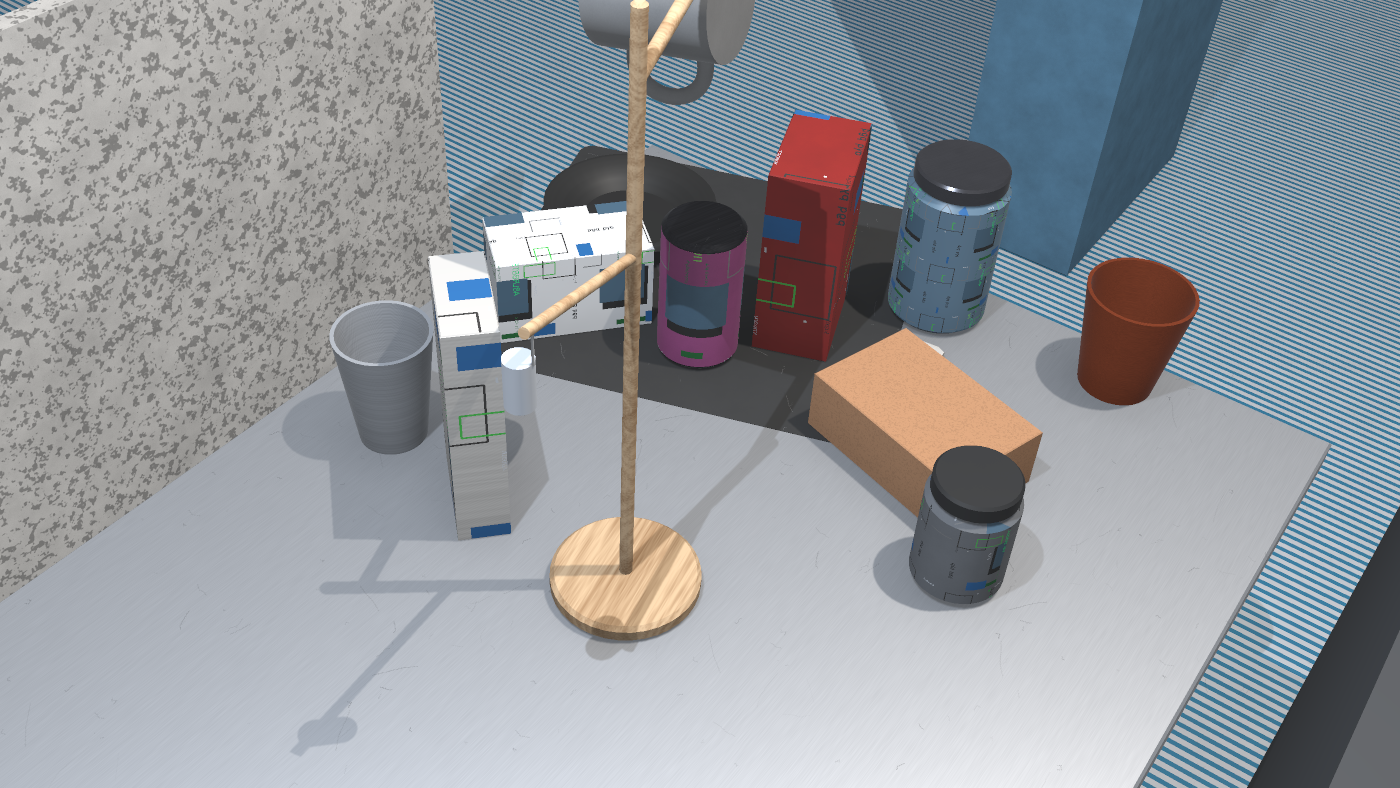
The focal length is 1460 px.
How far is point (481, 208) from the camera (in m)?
2.511
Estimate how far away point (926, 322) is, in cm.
120.7
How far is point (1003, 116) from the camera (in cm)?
235.3
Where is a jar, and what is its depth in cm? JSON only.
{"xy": [967, 524], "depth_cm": 95.0}
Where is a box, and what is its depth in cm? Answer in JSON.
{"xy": [559, 264], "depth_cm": 114.4}
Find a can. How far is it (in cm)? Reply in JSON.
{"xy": [700, 283], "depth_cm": 110.9}
